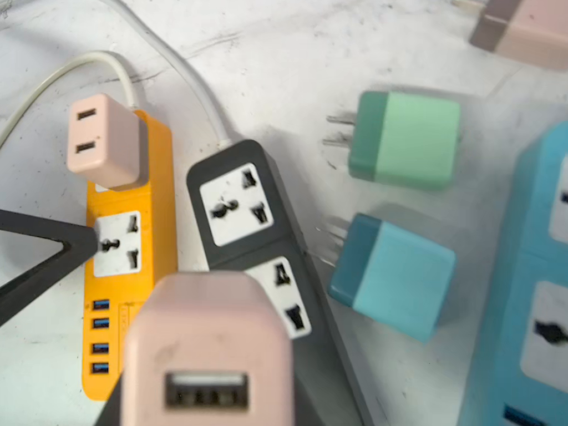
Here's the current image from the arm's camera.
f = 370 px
| direct distance the spot at pixel 15,372–the pink USB plug at 208,424 | 27.5 centimetres |
| direct distance the spot at pixel 244,252–the spot at pixel 488,39 | 16.1 centimetres |
| direct distance the spot at pixel 504,5–the spot at pixel 492,108 | 4.7 centimetres |
| direct distance the spot at pixel 392,155–the spot at pixel 325,338 | 8.6 centimetres |
